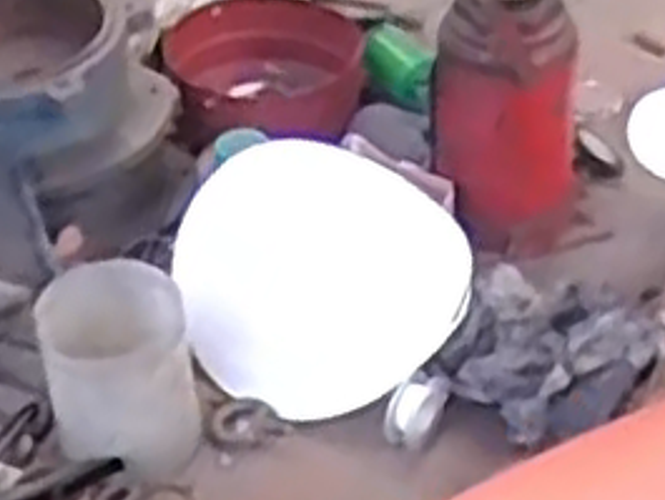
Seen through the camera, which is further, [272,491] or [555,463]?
[272,491]

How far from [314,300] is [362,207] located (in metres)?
0.093

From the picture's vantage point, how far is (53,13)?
57.15 inches

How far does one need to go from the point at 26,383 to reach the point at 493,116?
0.476 meters

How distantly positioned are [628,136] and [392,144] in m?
0.252

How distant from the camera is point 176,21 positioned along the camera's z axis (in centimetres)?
176.3

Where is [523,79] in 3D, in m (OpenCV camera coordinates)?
(0.167, -0.150, 1.340)

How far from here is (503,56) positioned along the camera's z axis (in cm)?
132.5

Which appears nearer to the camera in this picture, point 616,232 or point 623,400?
point 623,400

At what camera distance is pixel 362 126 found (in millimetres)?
1620

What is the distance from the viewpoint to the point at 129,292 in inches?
47.10

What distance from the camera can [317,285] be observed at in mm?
1350

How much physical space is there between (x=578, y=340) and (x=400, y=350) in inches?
8.41

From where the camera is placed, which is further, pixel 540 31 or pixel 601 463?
pixel 540 31

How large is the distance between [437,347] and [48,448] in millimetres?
332

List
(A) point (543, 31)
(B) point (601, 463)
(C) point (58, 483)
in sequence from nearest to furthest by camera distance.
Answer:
1. (B) point (601, 463)
2. (C) point (58, 483)
3. (A) point (543, 31)

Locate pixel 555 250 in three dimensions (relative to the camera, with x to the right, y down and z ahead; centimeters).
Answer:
(21.4, 0.0, 146.4)

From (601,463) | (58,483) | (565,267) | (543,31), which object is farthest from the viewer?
(565,267)

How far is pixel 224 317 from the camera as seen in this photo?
1.363 metres

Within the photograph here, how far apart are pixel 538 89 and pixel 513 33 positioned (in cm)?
7.1

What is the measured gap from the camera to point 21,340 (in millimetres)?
1264

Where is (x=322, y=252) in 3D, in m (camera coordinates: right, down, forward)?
(-0.009, 0.002, 1.345)

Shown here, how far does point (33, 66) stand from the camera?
1.441 m
